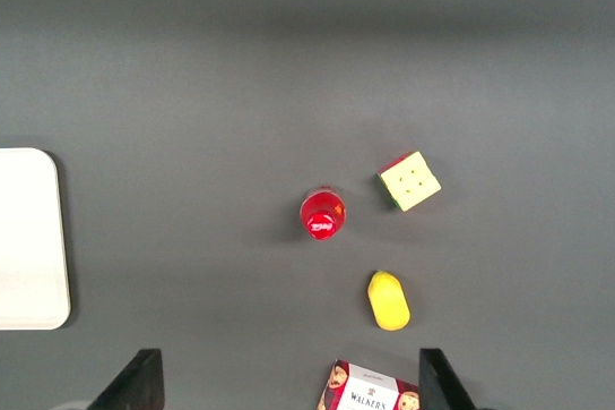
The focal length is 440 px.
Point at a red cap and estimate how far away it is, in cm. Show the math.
Position in the image: (322, 228)
Edge pixels: (311, 214), (332, 235)
Span in pixels = √((332 - 311)² + (235 - 214)²) = 30 px
Real span ≈ 2.9 cm
Distance = focal length · real span / span in pixels = 440 · 2.9 / 30 = 42.5 cm
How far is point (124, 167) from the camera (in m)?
0.617
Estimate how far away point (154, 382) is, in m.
0.135
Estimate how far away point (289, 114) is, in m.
0.601
